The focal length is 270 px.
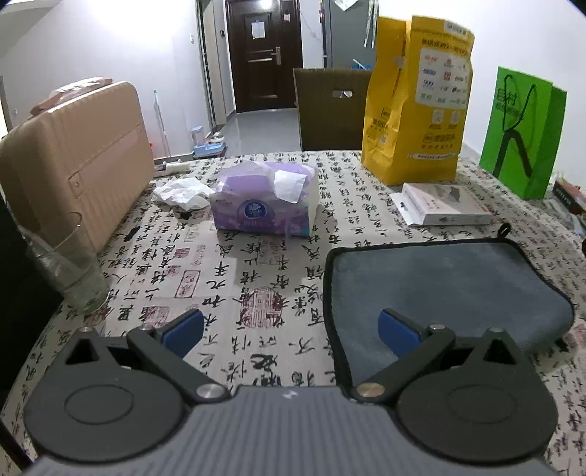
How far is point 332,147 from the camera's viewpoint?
1082mm

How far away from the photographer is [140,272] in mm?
320

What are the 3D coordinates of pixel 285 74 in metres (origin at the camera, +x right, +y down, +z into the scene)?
(-0.104, -2.758, 3.828)

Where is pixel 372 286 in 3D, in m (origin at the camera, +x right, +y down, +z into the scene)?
(0.082, 0.043, 0.270)

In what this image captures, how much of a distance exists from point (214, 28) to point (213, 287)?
4.32m

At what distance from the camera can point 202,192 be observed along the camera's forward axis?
0.46 metres

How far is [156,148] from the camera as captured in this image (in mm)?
2475

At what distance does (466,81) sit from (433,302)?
375 millimetres

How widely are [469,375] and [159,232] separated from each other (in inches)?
16.30

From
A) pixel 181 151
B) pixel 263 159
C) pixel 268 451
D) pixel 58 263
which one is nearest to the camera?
pixel 268 451

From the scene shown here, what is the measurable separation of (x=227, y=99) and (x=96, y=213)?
14.094 ft

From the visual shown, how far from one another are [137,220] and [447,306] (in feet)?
1.55

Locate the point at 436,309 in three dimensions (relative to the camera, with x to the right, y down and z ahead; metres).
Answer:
(0.142, 0.064, 0.237)

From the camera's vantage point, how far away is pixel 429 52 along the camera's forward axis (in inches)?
11.69

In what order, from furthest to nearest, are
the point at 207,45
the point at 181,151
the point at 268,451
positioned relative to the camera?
the point at 207,45 → the point at 181,151 → the point at 268,451

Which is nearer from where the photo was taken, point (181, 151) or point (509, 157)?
point (509, 157)

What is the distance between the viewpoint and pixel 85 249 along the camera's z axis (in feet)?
0.81

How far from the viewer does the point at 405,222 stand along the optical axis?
0.38 m

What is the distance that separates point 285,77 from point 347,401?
185.10 inches

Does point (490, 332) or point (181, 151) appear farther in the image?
point (181, 151)

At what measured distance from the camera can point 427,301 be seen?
24.7cm

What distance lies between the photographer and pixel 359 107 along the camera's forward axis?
998mm

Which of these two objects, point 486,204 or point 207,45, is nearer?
point 486,204
